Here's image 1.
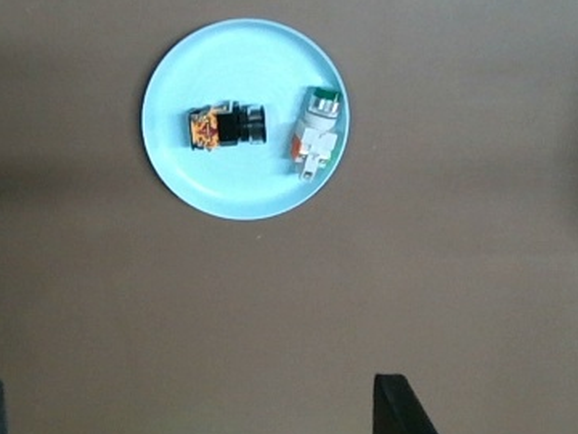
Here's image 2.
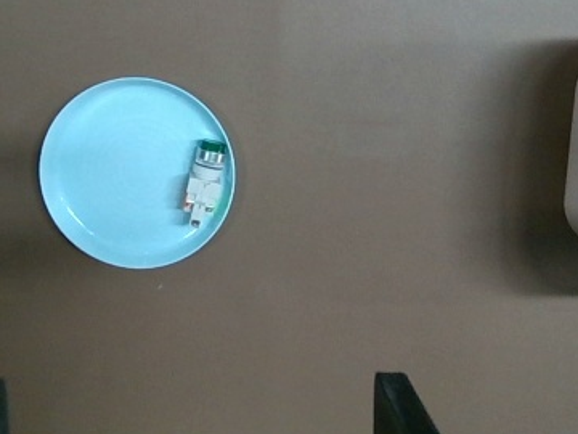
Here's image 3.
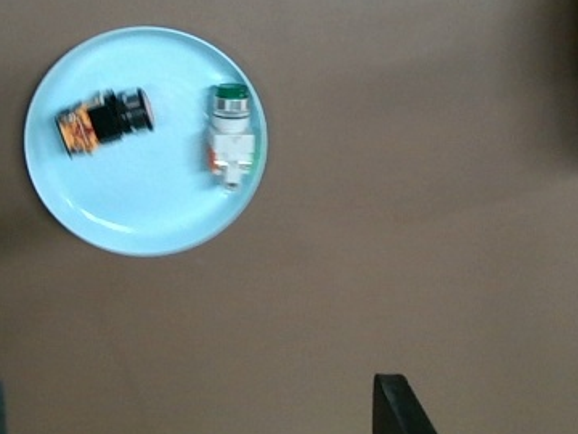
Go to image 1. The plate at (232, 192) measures 19 cm across.
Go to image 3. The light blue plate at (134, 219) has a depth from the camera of 52 cm.
